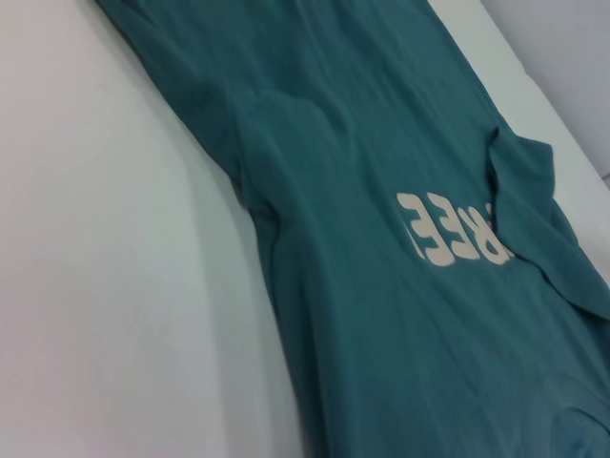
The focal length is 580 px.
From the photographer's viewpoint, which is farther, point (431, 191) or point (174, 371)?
point (431, 191)

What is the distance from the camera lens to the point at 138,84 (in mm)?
268

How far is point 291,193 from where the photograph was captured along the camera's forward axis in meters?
0.261

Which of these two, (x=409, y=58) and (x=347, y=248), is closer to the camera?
(x=347, y=248)

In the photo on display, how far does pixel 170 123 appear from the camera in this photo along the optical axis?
10.60 inches

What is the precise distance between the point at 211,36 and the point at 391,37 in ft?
0.872

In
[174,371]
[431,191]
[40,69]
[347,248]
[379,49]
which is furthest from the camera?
[379,49]

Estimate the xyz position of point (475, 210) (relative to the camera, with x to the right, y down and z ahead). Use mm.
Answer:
(137, -18, 454)

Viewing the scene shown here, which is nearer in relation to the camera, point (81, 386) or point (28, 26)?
point (81, 386)

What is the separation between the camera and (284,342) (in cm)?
24.5

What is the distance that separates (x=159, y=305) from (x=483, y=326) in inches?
8.70

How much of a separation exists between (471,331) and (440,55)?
38.3cm

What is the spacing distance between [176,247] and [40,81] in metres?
0.083

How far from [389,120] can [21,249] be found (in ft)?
1.009

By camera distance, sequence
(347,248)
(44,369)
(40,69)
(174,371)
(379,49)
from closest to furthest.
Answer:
(44,369)
(174,371)
(40,69)
(347,248)
(379,49)

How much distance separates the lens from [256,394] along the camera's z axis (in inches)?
8.66

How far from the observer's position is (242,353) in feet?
0.741

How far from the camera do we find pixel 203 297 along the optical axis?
22.7 cm

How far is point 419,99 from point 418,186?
11.7 cm

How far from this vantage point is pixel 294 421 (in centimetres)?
22.6

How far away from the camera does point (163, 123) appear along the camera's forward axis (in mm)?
266

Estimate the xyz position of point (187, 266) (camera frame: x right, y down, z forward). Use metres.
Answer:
(-0.044, 0.013, 0.230)

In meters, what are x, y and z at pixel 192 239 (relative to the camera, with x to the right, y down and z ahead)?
(-0.044, 0.002, 0.240)
